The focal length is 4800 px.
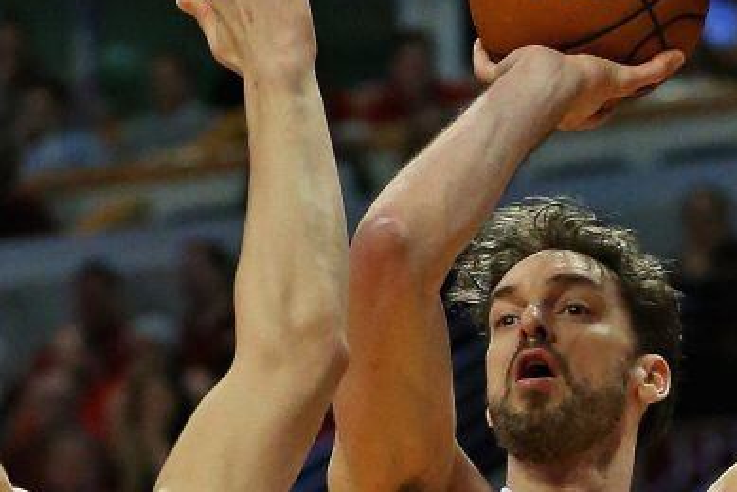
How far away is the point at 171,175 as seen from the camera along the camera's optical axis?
24973 mm

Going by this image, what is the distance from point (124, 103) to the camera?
31464mm

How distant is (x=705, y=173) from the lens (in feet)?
71.3

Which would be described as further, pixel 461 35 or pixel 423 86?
pixel 461 35

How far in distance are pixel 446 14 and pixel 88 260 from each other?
6.22m

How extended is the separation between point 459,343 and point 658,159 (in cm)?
265

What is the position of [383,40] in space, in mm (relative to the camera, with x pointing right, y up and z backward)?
(94, 1275, -29819)

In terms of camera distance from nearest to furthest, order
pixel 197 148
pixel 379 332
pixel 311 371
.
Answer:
pixel 311 371, pixel 379 332, pixel 197 148

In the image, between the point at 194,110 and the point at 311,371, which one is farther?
the point at 194,110

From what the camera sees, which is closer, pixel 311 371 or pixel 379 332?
pixel 311 371

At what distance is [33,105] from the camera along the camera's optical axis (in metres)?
26.3

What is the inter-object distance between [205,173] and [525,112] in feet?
58.4

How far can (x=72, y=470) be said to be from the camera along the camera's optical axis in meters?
19.0

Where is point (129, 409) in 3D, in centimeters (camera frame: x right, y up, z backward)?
(-96, -66, -1936)

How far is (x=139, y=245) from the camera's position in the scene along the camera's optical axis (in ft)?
77.8

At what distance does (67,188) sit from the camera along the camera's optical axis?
2580cm

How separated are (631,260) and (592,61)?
0.73 m

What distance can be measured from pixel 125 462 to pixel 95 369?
7.05 ft

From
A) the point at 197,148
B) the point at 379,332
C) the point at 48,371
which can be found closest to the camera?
the point at 379,332

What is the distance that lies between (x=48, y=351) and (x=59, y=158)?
444 centimetres

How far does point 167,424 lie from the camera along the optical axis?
18911mm

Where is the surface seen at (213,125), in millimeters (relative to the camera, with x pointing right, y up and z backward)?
(-831, 643, -25696)

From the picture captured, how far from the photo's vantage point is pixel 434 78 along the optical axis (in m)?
23.4
